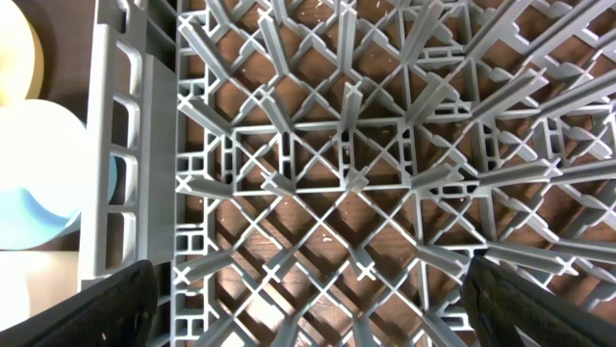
For the fingers to line up with the yellow plate @ [22, 68], the hand should shift 28.1 centimetres left.
According to the wrist camera, the yellow plate @ [22, 68] sits relative to the claw's center line at 3.7 centimetres up.
Projected onto the approach axis, the distance from the fingertips to the yellow plate @ [22, 68] comes to 24.7 centimetres.
